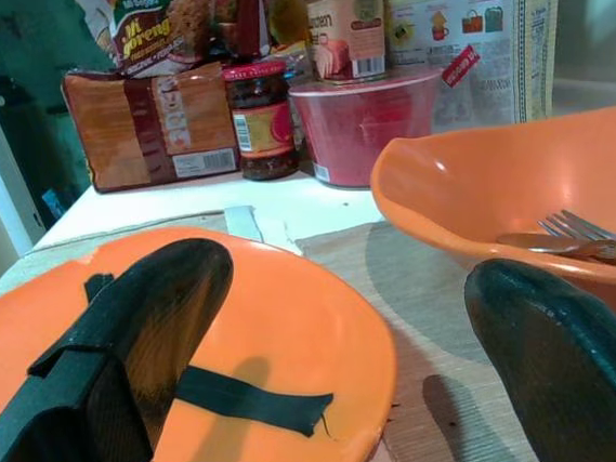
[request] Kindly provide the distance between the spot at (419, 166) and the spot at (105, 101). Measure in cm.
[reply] approx 33.0cm
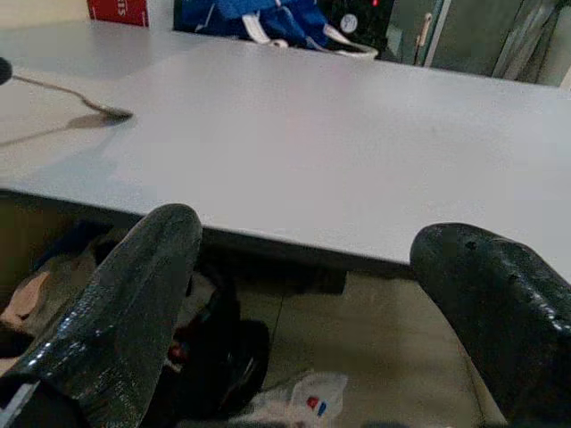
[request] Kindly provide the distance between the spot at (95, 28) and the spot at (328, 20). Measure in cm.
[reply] approx 61.2cm
